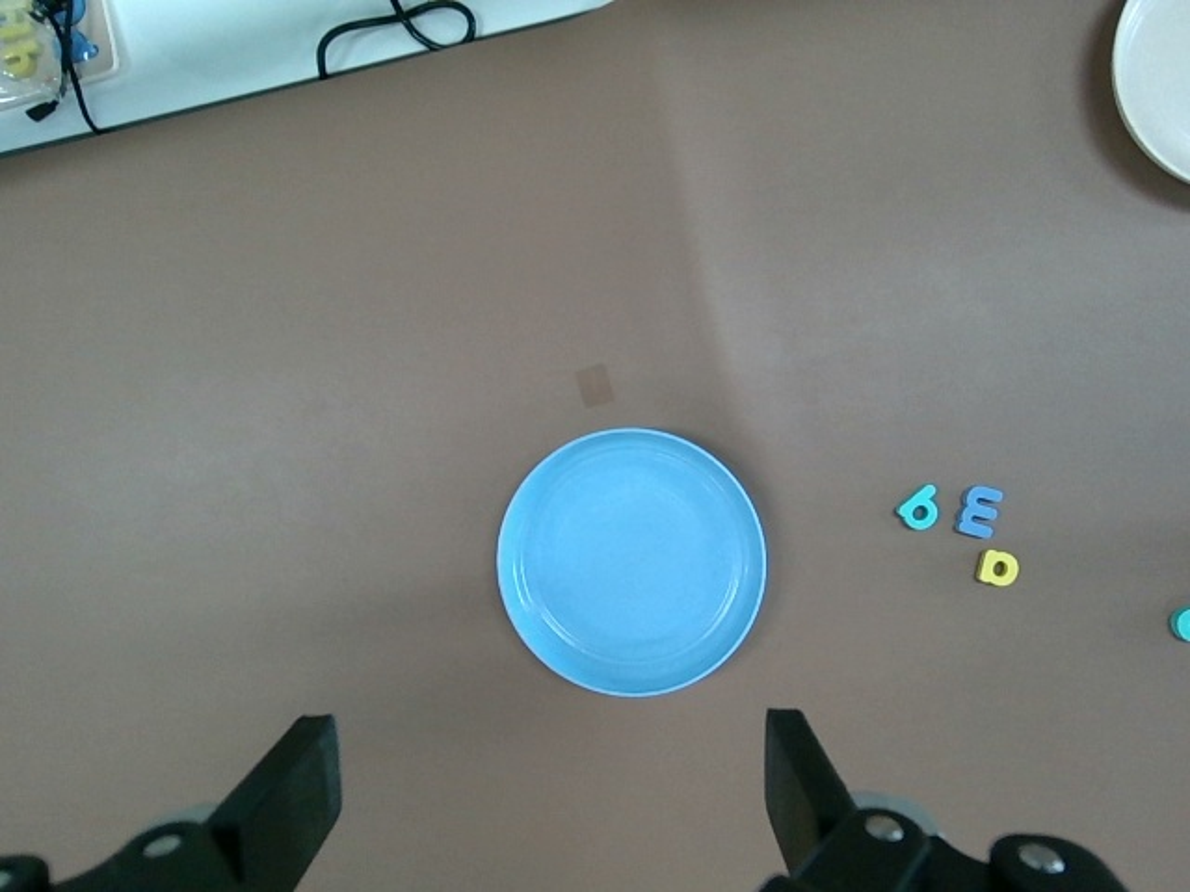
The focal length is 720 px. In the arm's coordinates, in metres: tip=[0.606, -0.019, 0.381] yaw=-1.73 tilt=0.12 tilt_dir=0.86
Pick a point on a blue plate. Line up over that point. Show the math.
Blue plate: pixel (629, 556)
Spot straight below the gripper: (642, 524)
Gap right in the picture: about -0.010 m
Gap up in the picture: about -0.024 m
Picture right, in the arm's axes = (cos(yaw), sin(yaw)) = (cos(-1.73), sin(-1.73)) = (-0.159, -0.987)
Picture up, in the arm's axes = (-sin(yaw), cos(yaw)) = (0.987, -0.159)
Move = gap right * picture right + gap up * picture up = -0.010 * (-0.159, -0.987) + (-0.024) * (0.987, -0.159) = (-0.022, 0.014) m
Target = tip + move = (0.606, -0.019) + (-0.022, 0.014) = (0.584, -0.005) m
Distance to move = sqrt((-0.022)^2 + 0.014^2) = 0.026 m
Lined up to begin with (within 0.02 m)? 0.026 >= 0.02, so no
